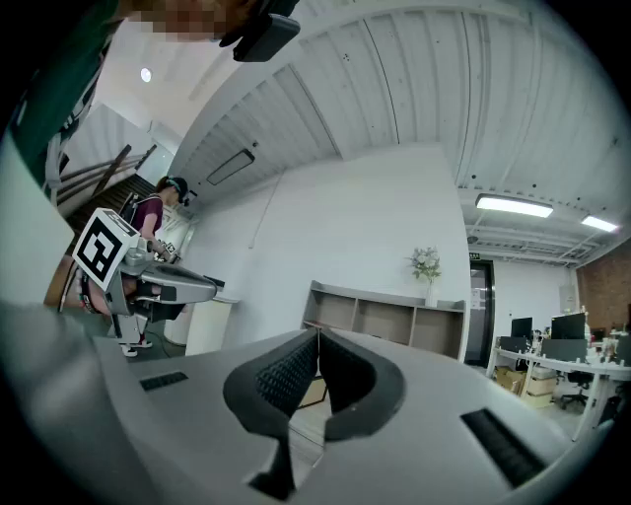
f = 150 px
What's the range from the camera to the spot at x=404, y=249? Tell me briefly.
The spot at x=404, y=249 appears at a camera distance of 3.1 ft.
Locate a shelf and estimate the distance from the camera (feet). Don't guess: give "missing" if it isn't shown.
x=385, y=317, 2.7 ft
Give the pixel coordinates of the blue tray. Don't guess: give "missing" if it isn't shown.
missing
